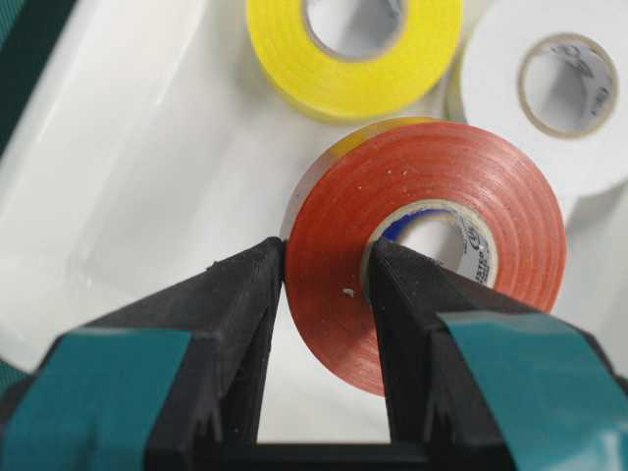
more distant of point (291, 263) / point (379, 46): point (379, 46)
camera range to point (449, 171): 15 cm
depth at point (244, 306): 11 cm
